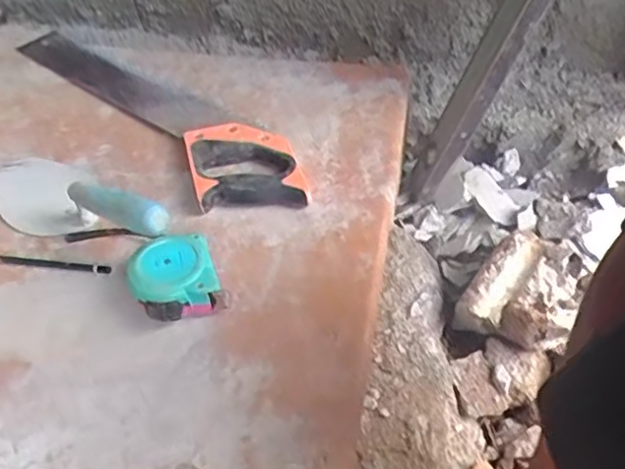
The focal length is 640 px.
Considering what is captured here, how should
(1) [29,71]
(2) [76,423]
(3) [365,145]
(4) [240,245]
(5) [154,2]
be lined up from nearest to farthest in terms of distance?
(2) [76,423] < (4) [240,245] < (3) [365,145] < (1) [29,71] < (5) [154,2]

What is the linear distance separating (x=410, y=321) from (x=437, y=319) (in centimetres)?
3.1

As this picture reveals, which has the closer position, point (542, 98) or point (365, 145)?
point (365, 145)

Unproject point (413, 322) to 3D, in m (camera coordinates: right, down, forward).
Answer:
(0.112, 0.097, 0.699)

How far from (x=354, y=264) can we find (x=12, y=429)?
12.44 inches

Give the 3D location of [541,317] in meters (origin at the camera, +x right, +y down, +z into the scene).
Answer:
(0.242, 0.088, 0.669)

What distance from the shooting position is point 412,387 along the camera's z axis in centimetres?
65.3

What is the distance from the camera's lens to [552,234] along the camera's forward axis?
76.1 centimetres

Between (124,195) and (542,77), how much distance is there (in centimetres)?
61.3

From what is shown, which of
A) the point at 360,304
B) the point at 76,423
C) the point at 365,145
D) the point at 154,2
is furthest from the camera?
the point at 154,2

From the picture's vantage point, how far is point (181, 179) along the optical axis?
0.70 meters

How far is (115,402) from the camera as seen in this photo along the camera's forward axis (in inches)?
19.96

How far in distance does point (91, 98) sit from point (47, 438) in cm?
44.0

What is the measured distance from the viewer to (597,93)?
0.85m

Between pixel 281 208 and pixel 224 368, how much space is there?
19.0 cm

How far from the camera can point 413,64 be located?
3.033 ft

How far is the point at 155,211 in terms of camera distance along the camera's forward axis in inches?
20.94

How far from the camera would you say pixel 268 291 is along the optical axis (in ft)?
1.93

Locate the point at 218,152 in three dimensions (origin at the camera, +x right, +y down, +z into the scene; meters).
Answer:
(-0.102, -0.089, 0.691)

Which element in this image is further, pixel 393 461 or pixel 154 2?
pixel 154 2

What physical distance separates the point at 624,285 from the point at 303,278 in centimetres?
27.1

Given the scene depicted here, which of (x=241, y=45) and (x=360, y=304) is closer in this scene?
(x=360, y=304)

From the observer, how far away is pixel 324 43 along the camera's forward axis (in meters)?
0.97
